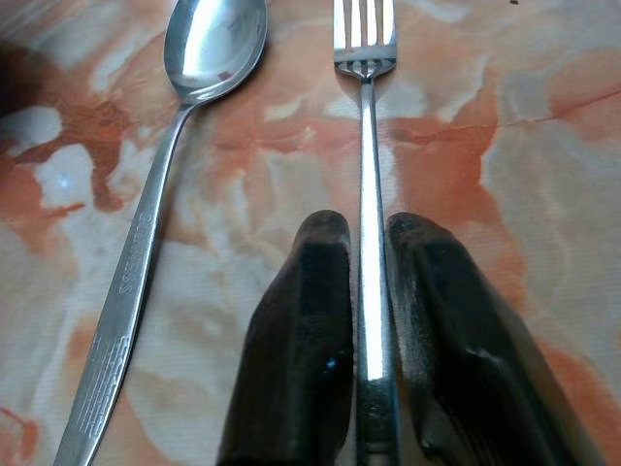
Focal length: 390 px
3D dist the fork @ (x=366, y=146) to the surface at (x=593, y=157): 6.3 centimetres.
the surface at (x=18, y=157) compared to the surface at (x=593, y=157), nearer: The surface at (x=593, y=157).
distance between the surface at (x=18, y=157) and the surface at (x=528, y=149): 17.5 centimetres.
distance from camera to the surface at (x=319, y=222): 10.5 centimetres.
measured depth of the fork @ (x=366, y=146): 12.0 centimetres.
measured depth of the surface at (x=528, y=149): 11.4 centimetres.
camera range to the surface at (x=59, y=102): 15.6 centimetres.
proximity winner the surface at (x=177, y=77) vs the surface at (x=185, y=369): The surface at (x=185, y=369).
